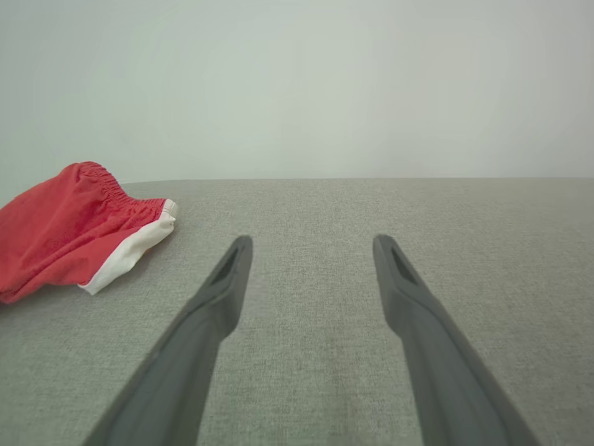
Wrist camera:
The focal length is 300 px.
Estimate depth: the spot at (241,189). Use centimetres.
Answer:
38.2 cm
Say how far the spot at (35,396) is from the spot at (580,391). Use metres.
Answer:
0.313 m
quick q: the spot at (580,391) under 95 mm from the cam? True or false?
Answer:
false
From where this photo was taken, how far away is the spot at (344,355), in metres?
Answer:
0.176 m
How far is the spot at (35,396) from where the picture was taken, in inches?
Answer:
6.5 in
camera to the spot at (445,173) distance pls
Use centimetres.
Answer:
57.3 cm
